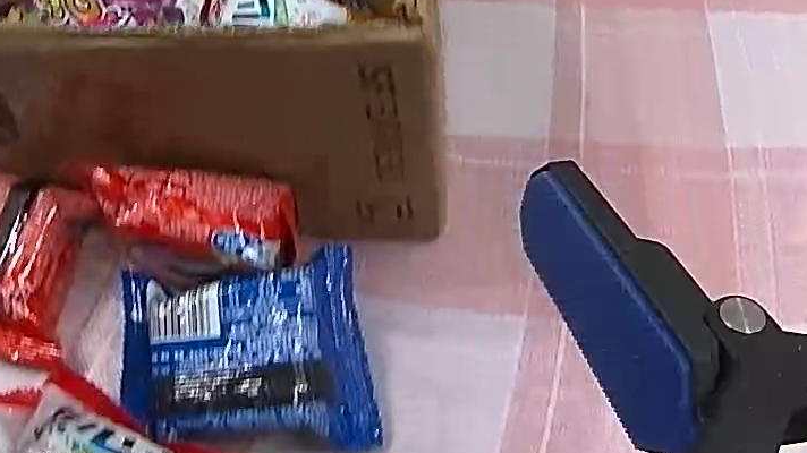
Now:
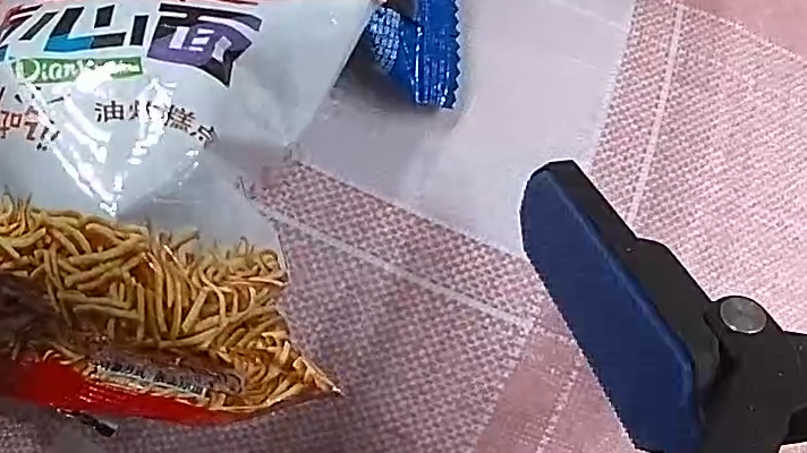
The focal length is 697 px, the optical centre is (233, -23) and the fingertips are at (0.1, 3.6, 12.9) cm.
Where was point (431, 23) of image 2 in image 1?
[352, 399]
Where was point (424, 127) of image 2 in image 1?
out of view
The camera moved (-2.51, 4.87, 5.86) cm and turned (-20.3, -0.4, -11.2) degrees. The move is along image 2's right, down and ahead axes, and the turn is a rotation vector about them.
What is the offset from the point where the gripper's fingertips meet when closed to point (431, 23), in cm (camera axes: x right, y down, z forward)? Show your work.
In image 1: (352, 399)
Lens distortion: large, but it has little effect on this depth
Corrected for the turn = (352, 399) rotated by (20.3, 0.4, 11.2) degrees = (290, 125)
Disparity in x = 290 − 431 = -141 px
Pixels from centre = 290 − 233 = 57 px
Depth = (focal length × move right − pixels from centre × move ahead) ÷ disparity = (697 × (-2.51) − 57 × 5.86) ÷ (-141) = (-1749.47 − 334.02) ÷ (-141) = -2083.49 ÷ (-141) = 14.8 cm
Right of the camera = (x − centre x) × depth ÷ focal length = (431 − 233) × 14.8 ÷ 697 = 4.2 cm
Down from the camera = (y − centre y) × depth ÷ focal length = (23 − (-23)) × 14.8 ÷ 697 = 1.0 cm
From the fingertips = (right, down, depth) − fingertips = (4.2, 1.0, 14.8) − (0.1, 3.6, 12.9) = (4.1, -2.6, 1.9) cm
Is that point where the fingertips would close? no
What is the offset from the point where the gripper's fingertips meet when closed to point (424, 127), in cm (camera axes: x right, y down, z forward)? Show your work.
In image 1: out of view, so can't triangulate
Depth by eye ≈ 14.3 cm
Right of the camera ≈ 4.1 cm
Down from the camera ≈ 3.2 cm
From the fingertips = (right, down, depth) − fingertips = (4.1, 3.2, 14.3) − (0.1, 3.6, 12.9) = (4.0, -0.4, 1.4) cm
Is that point where the fingertips would close? maybe
